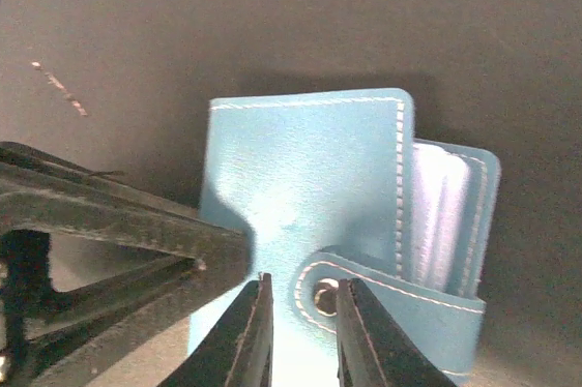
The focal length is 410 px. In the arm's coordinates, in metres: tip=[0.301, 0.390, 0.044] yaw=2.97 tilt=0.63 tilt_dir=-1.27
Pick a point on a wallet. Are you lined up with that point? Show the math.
Wallet: pixel (325, 178)
Spot straight below the gripper: (321, 287)
Error right in the picture ≈ 0.001 m
Error up in the picture ≈ 0.030 m
Picture right, in the arm's axes = (cos(yaw), sin(yaw)) = (cos(2.97), sin(2.97)) = (-0.985, 0.171)
Picture up, in the arm's axes = (-sin(yaw), cos(yaw)) = (-0.171, -0.985)
Move = error right × picture right + error up × picture up = 0.001 × (-0.985, 0.171) + 0.030 × (-0.171, -0.985) = (-0.006, -0.029) m
Target = tip + move = (0.301, 0.390) + (-0.006, -0.029) = (0.295, 0.361) m
Length of the move = √((-0.006)² + (-0.029)²) = 0.030 m
Lined up (within 0.02 m)? 0.030 ≥ 0.02, so no
